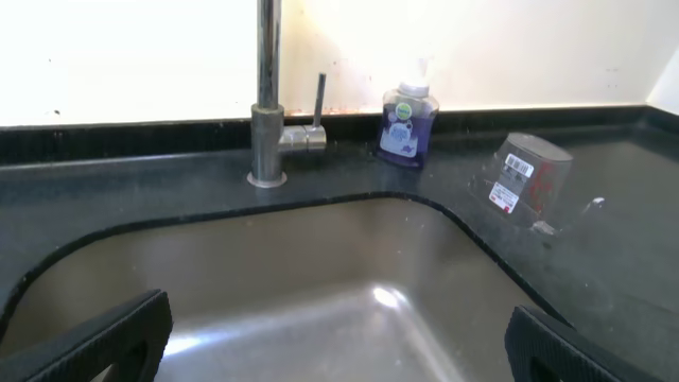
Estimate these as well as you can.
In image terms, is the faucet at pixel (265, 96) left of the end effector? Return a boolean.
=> true
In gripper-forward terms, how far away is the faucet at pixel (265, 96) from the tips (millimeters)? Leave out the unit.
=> 339
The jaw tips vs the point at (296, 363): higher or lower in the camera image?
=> higher
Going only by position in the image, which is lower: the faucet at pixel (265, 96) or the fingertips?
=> the fingertips
